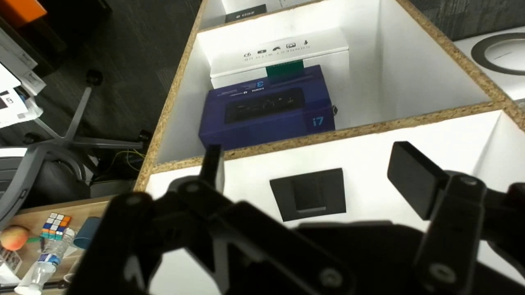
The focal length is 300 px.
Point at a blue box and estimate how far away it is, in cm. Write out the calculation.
Pixel: (259, 112)
Edge pixels: (201, 122), (329, 96)
Span in the image = sqrt((329 - 201)^2 + (122 - 96)^2) = 131 px
Physical span ≈ 17.4 cm
Depth = focal length * physical span / span in the image = 300 * 17.4 / 131 = 39.8 cm
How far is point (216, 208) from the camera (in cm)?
9.7
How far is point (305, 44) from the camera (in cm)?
45.3
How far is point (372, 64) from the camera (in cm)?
50.9
